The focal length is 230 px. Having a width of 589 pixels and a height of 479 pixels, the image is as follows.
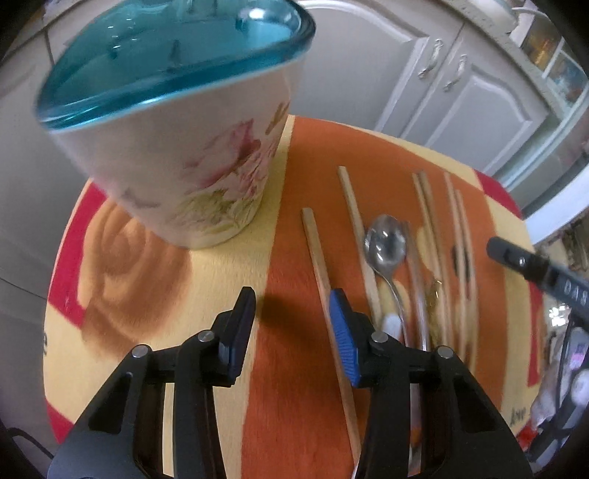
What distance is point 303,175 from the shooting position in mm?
174

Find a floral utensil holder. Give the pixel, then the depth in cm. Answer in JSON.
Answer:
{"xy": [191, 155], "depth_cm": 5.9}

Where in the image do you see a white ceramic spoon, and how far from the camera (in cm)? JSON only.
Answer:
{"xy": [392, 324], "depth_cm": 12.2}

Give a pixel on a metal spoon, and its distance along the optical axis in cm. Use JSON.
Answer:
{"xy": [385, 245], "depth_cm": 13.7}

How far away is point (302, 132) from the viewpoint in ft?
0.646

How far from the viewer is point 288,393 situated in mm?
109

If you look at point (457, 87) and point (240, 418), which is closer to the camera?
point (240, 418)

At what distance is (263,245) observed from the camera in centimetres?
14.6

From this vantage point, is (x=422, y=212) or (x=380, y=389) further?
(x=422, y=212)

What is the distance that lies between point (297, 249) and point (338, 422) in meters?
0.117

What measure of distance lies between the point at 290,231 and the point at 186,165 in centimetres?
9.8

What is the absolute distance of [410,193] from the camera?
0.187m

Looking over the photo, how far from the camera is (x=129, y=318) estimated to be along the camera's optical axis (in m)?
0.111

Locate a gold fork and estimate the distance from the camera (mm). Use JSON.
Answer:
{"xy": [436, 295], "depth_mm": 145}

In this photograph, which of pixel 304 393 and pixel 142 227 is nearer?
pixel 304 393

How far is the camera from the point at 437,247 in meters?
0.165

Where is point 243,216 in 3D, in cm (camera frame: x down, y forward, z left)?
(-1.4, 12.9, 2.8)

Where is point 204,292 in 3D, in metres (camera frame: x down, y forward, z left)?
(0.031, 0.128, 0.053)

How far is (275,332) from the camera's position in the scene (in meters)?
0.124

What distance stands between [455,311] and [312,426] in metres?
0.141

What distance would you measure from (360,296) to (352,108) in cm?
44.0
